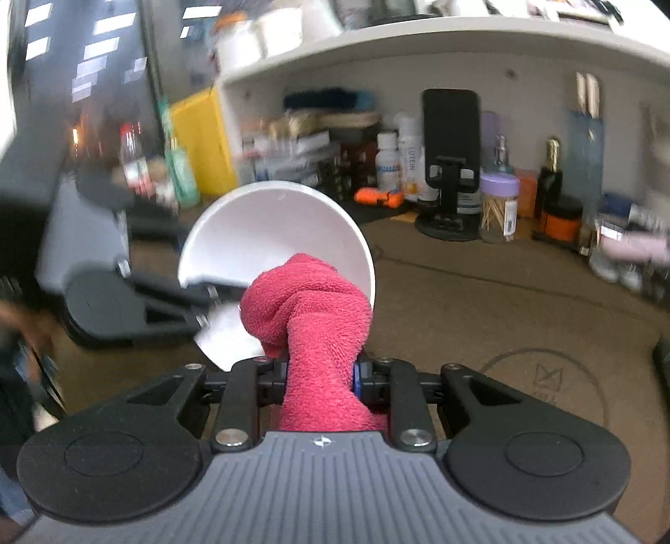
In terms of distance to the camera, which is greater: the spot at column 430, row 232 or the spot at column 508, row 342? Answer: spot at column 430, row 232
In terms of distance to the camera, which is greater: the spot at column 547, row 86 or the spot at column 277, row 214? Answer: spot at column 547, row 86
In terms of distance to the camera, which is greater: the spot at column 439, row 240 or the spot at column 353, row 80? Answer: spot at column 353, row 80
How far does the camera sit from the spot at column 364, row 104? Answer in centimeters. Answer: 45.8
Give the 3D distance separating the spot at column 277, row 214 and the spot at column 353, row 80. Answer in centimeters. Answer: 41.1
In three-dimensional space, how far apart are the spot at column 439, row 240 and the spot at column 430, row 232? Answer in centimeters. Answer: 1.7
